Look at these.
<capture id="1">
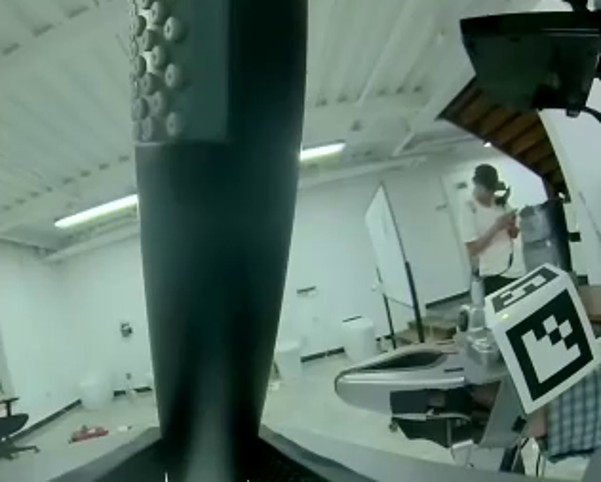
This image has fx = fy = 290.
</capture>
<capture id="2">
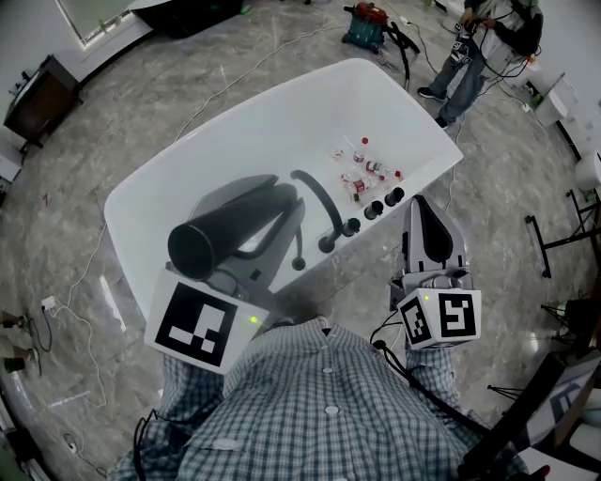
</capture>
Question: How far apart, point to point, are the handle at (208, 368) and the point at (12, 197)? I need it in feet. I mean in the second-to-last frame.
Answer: 12.9 feet.

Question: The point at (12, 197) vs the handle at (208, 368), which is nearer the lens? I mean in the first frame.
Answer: The handle at (208, 368).

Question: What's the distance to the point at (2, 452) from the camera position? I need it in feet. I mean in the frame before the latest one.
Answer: 4.4 feet.

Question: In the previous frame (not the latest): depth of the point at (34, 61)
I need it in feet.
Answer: 3.4 feet.

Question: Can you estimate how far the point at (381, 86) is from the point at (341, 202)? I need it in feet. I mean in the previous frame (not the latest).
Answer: 6.2 feet.

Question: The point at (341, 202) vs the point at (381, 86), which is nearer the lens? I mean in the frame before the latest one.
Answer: The point at (381, 86).

